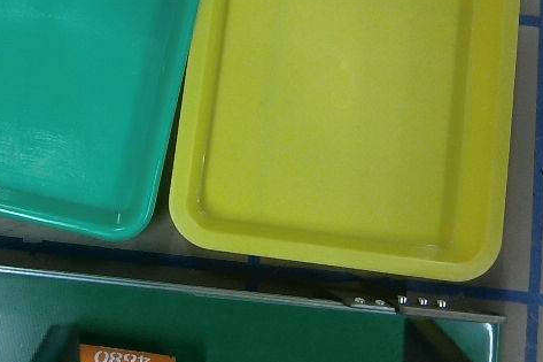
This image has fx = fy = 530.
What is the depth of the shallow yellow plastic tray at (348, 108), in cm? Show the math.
Physical span ≈ 25.7 cm
Edge pixels: (192, 44), (512, 85)
Span in pixels = √((512 - 192)² + (85 - 44)²) = 323 px
Distance = focal length × physical span / span in pixels = 530 × 25.7 / 323 = 42.2 cm
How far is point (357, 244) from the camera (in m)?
0.425
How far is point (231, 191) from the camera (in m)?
0.439
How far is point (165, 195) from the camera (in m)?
0.439
